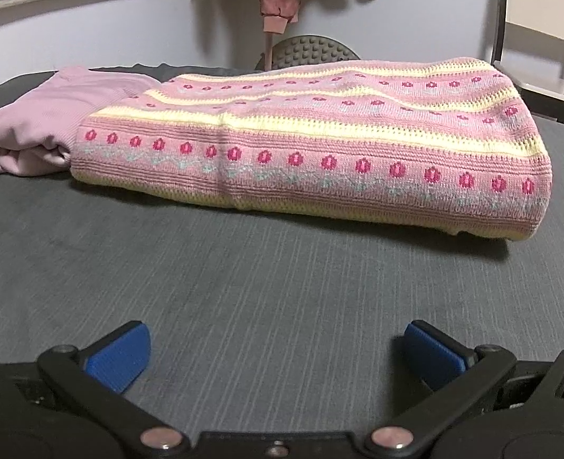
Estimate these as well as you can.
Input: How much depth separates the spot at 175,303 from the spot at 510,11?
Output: 91.6 cm
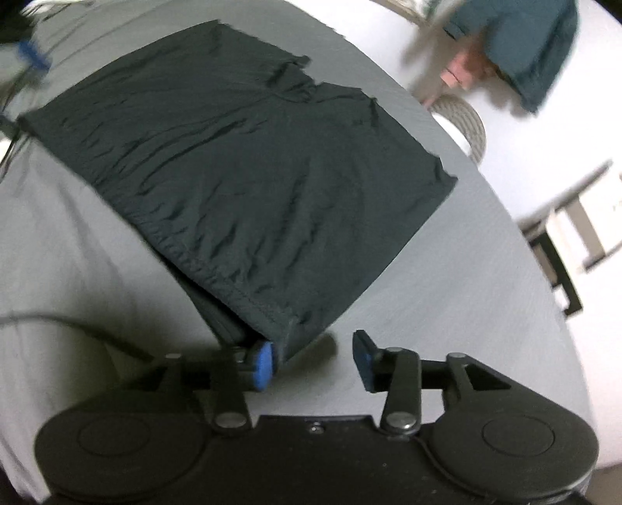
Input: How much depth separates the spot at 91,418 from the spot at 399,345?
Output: 15.4 cm
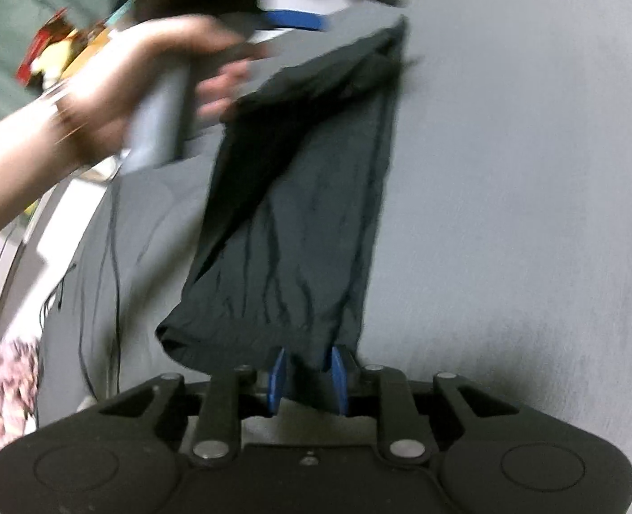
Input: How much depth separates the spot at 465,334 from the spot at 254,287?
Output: 8.4 cm
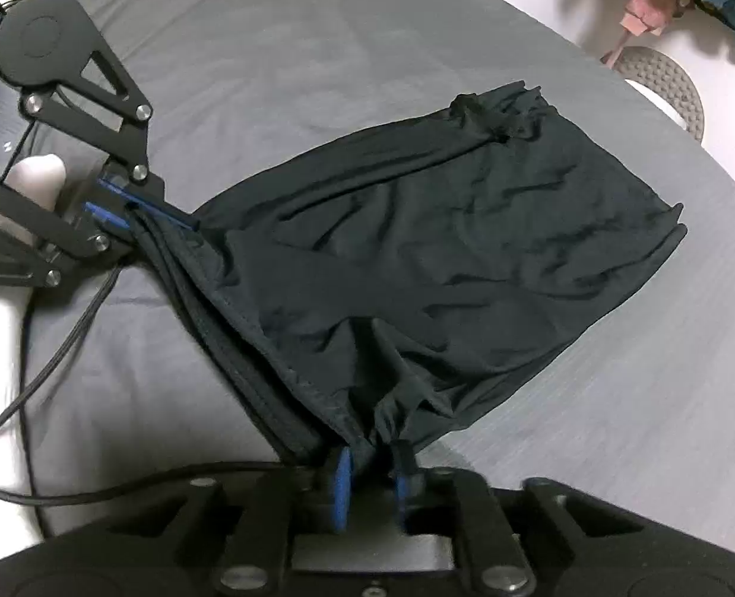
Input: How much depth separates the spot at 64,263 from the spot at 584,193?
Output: 13.2 cm
